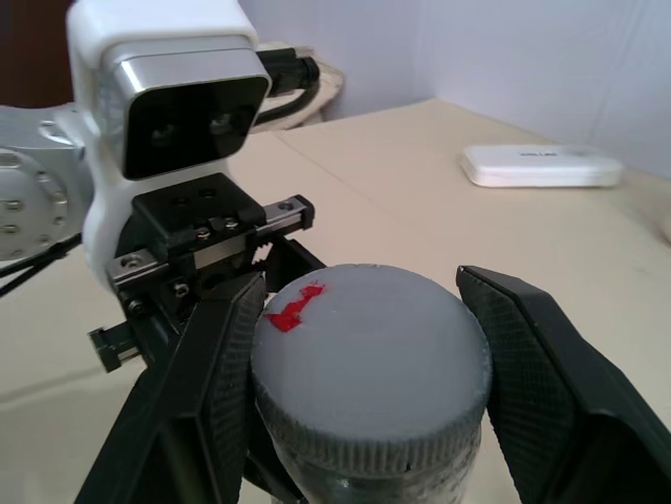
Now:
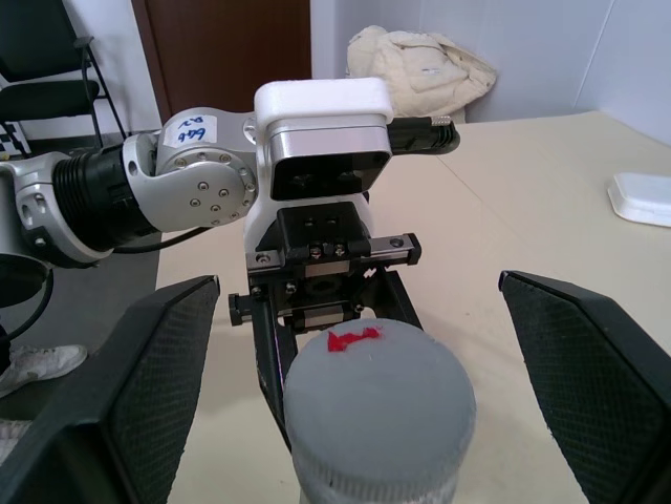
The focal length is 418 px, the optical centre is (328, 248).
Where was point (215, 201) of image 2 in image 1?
[22, 221]
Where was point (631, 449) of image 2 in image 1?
on the gripper
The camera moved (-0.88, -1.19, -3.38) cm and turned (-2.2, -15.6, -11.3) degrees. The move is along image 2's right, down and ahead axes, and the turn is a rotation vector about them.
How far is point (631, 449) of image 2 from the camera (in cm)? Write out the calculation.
Same point in image 1: it moves with the camera, so can't triangulate
Estimated depth: about 6.1 cm
